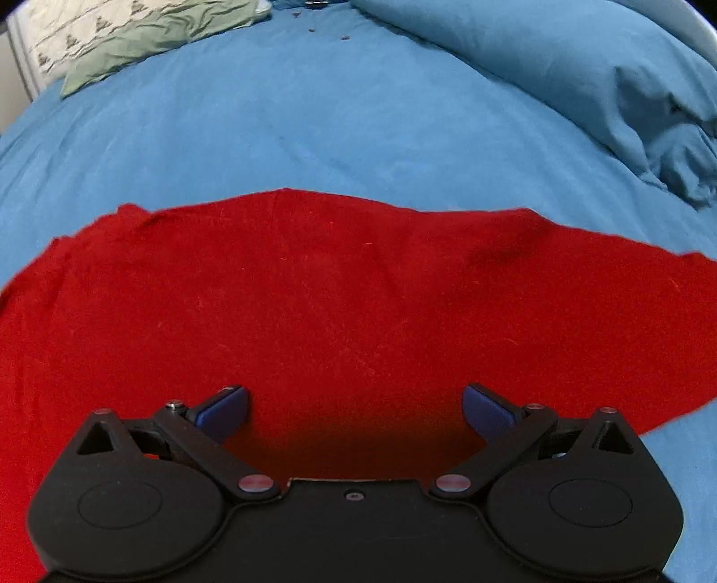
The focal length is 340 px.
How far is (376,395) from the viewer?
0.456ft

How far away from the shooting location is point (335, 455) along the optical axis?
0.128 meters

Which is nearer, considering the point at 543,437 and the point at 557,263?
the point at 543,437

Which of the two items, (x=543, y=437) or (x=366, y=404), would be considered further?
(x=366, y=404)

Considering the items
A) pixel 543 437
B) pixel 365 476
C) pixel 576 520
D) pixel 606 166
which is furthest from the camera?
pixel 606 166

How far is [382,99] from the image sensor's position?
285 millimetres

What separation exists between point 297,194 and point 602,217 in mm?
224

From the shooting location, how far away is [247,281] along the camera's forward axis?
0.557 feet

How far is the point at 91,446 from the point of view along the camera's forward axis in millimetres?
68

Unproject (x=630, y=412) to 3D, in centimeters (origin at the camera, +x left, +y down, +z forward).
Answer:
(-14.2, 5.1, 12.2)

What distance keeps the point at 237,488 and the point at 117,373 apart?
132 millimetres

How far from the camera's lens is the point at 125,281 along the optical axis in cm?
17.3

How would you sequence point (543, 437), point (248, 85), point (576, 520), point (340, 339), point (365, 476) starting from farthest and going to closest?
point (248, 85) → point (340, 339) → point (365, 476) → point (543, 437) → point (576, 520)

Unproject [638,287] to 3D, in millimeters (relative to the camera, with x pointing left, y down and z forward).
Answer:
(-180, -16, 153)

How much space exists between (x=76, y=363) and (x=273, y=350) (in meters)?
0.128

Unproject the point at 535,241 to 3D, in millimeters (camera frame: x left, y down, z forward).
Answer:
(-107, -42, 173)

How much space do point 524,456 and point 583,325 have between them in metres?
0.115

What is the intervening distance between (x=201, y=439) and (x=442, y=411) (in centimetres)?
9.8

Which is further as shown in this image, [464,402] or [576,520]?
[464,402]

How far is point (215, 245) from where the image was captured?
0.599 feet

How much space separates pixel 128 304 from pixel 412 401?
0.166 metres

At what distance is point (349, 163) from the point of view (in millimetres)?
227

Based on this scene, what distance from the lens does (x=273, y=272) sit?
0.172 meters
